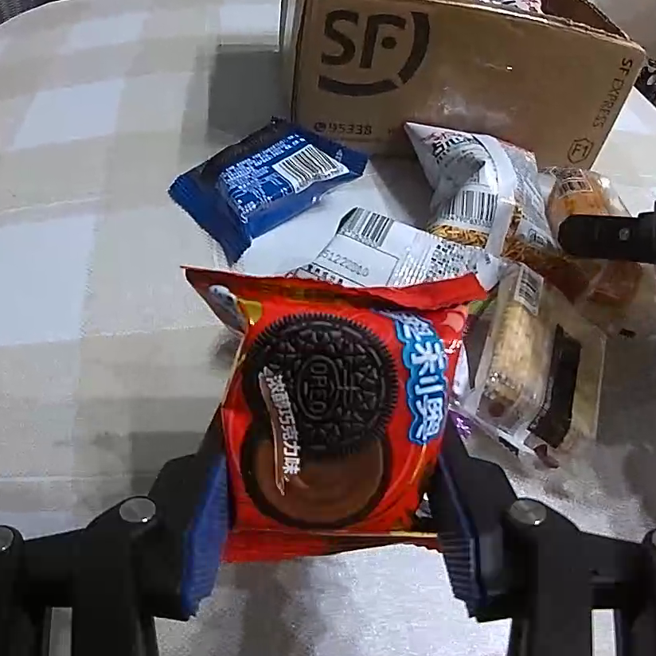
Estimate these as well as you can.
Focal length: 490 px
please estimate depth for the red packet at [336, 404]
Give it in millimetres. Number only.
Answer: 102
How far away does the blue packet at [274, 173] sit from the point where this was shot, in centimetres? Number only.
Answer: 23.3
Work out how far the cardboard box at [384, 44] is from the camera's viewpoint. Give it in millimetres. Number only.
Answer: 227
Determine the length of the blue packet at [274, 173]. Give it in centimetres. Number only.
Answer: 8.0
